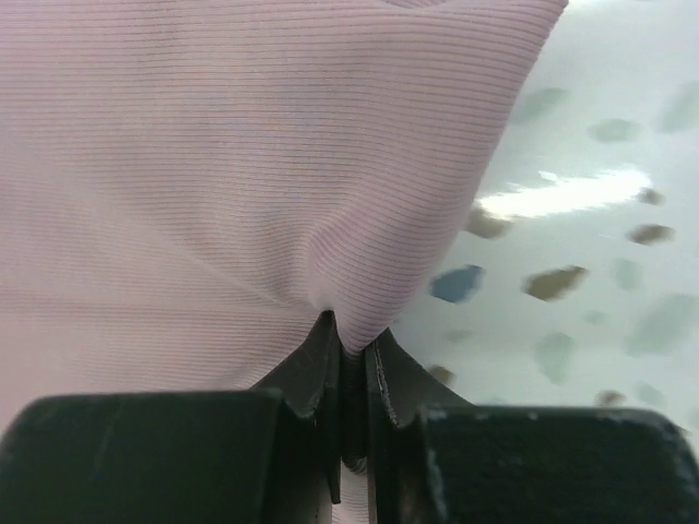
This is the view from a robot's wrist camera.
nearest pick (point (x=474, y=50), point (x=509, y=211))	Point (x=474, y=50).
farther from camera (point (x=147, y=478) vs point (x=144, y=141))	Point (x=144, y=141).
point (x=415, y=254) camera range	132 millimetres.
